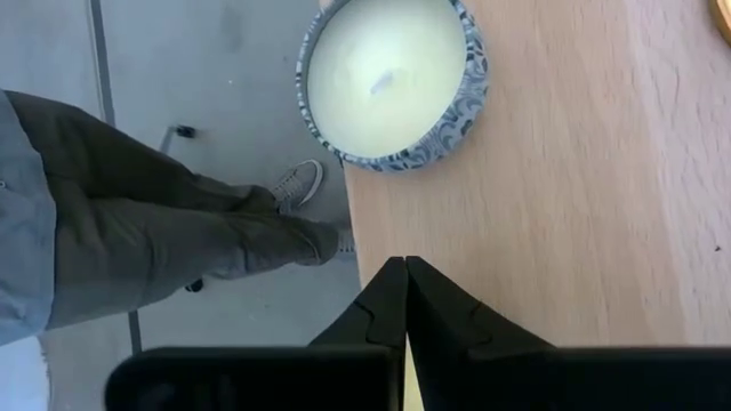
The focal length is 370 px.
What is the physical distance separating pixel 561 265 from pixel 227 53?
1435mm

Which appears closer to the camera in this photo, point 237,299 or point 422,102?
point 422,102

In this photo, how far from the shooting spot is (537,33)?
0.403ft

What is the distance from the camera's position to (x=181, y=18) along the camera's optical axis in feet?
4.612

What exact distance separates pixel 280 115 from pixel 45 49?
147.9 cm

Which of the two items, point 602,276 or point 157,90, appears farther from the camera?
point 157,90

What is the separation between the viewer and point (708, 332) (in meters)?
0.107

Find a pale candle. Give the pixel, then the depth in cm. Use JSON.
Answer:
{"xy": [393, 74], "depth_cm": 11.1}

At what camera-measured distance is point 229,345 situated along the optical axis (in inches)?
53.86

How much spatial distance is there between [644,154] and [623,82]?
0.076 ft

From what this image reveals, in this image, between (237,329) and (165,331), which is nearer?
(237,329)

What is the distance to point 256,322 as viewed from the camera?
131.2cm

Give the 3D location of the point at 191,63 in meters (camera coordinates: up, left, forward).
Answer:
(0.547, 0.664, 1.387)

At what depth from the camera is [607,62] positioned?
0.115 metres

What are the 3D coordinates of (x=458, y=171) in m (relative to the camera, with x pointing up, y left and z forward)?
(0.013, -0.034, 0.136)

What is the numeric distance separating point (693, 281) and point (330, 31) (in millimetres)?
134

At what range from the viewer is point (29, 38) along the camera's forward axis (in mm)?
1847

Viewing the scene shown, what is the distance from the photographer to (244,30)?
127.8cm
